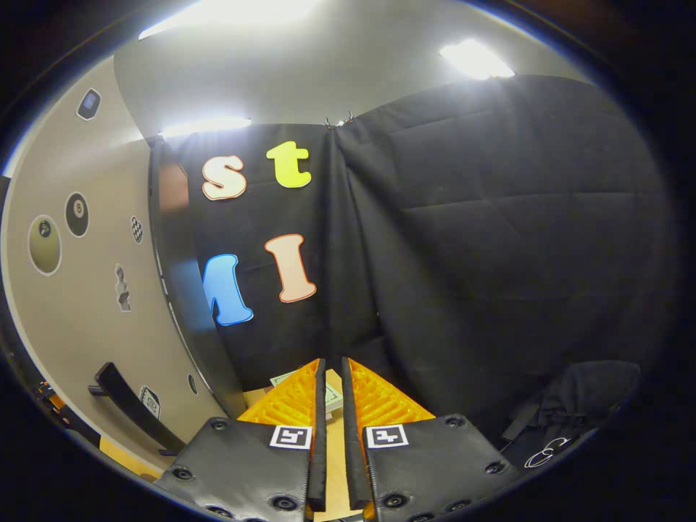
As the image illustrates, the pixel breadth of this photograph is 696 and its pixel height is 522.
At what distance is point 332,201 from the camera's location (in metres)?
1.038

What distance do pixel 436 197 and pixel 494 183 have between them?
9.30 inches

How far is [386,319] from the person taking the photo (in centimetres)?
98.1

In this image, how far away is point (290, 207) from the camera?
97.7cm

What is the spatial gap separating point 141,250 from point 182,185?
351 mm

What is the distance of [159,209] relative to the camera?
0.295 metres

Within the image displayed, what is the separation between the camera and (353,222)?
1.045m

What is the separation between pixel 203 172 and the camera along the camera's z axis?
750mm

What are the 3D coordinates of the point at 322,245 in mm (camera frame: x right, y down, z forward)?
(-113, -81, 1043)

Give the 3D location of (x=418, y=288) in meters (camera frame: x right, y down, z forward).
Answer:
(0.280, 0.123, 0.876)

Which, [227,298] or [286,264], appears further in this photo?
[286,264]

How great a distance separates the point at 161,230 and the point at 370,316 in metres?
0.935

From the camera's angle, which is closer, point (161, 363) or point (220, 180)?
point (161, 363)

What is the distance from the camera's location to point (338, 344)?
1055mm

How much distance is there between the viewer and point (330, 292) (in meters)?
1.034

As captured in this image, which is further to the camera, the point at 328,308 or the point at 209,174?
the point at 328,308

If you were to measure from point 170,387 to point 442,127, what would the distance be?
1.135 meters
